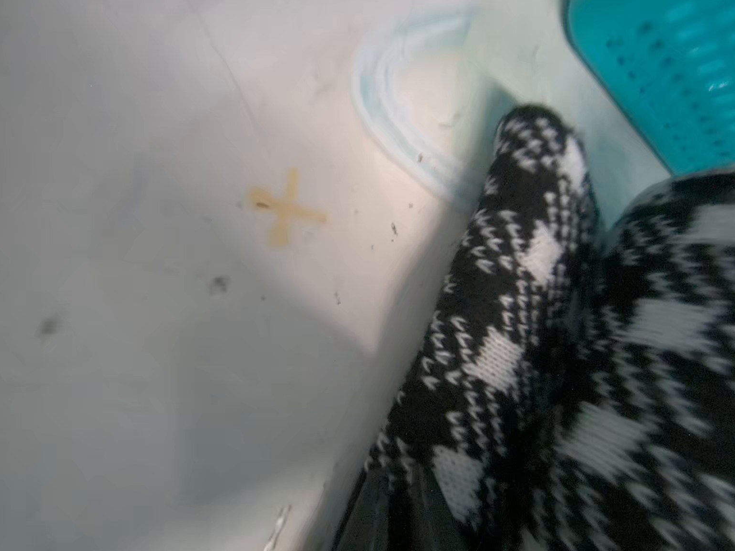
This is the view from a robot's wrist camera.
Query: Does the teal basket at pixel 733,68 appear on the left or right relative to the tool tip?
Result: Relative to the gripper, the teal basket at pixel 733,68 is on the right.
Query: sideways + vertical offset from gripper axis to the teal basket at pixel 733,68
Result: The alignment correction needed for the teal basket at pixel 733,68 in the gripper's own frame is 14.1 cm to the right and 10.5 cm up.
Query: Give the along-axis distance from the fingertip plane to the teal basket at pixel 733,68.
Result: Along where the gripper points, the separation between its tips and the teal basket at pixel 733,68 is 9.9 cm.
